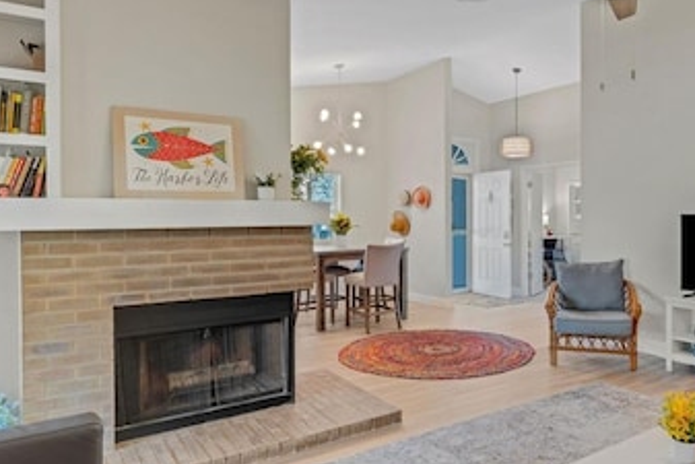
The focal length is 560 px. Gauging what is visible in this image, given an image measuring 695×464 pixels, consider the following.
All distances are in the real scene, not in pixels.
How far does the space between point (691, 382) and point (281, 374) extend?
3.03 m

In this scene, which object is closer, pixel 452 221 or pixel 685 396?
pixel 685 396

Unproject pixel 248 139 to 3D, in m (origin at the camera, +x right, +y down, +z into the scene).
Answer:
(-0.58, -0.59, 3.72)

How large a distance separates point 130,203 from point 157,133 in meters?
0.46

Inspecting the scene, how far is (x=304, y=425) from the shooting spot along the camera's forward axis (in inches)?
133

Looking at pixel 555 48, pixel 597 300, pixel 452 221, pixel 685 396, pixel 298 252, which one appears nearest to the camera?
pixel 685 396

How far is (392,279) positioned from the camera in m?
6.17

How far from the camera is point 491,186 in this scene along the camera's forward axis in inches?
326

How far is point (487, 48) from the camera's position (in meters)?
6.73

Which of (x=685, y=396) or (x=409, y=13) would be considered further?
(x=409, y=13)

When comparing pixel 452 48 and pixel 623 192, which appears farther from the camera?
pixel 452 48

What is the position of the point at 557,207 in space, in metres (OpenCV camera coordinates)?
(3.46, -0.41, 8.69)

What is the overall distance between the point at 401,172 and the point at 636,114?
13.6 feet

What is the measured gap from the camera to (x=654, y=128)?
454 centimetres

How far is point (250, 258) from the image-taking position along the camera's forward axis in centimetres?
364

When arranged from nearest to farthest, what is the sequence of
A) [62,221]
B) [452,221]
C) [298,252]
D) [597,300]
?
[62,221] < [298,252] < [597,300] < [452,221]

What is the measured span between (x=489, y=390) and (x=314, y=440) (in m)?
1.41

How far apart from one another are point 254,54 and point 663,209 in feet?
11.6

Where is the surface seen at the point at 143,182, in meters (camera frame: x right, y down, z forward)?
(-1.10, -0.28, 3.45)

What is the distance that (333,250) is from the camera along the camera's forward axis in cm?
650

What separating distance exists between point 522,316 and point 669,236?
2.45 meters

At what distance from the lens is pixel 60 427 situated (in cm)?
193

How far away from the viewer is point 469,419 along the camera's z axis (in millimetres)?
3449
